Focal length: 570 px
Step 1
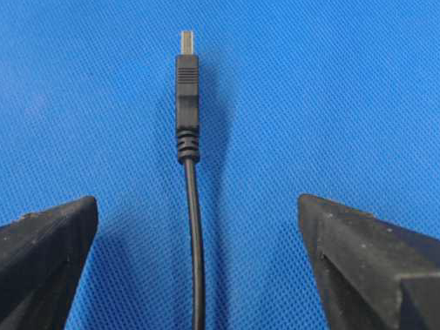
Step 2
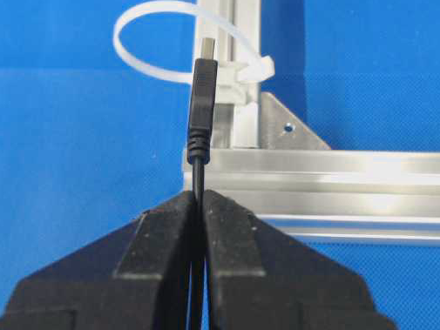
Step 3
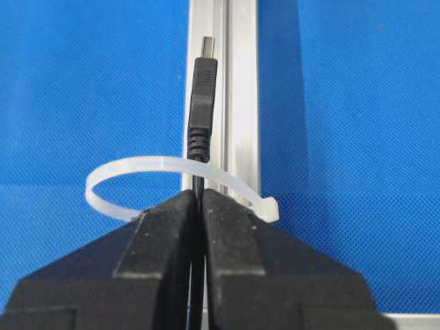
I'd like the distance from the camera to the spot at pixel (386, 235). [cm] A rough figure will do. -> 23 cm.
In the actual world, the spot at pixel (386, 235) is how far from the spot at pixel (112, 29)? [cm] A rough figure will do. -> 16 cm.
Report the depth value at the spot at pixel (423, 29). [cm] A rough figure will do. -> 28 cm.
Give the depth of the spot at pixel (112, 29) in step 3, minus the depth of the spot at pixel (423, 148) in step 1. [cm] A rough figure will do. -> 11 cm.
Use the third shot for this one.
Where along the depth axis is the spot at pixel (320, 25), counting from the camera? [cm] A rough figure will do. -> 28 cm.
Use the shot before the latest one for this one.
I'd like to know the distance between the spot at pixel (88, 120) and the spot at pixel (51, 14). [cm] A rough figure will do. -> 7 cm.
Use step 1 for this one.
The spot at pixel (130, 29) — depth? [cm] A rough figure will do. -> 20 cm.
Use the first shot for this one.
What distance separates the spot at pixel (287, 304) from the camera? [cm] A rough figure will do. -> 15 cm.
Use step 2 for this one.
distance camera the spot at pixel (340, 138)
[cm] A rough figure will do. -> 26 cm.
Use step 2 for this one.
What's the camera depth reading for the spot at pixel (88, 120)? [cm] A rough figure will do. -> 27 cm.
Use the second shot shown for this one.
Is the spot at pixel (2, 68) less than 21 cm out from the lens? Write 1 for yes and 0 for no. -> 0
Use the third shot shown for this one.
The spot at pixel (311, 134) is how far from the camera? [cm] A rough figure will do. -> 25 cm.
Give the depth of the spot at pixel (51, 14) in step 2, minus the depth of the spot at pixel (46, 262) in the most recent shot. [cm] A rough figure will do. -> 8 cm.
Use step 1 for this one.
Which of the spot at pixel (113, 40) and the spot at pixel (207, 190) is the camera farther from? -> The spot at pixel (113, 40).
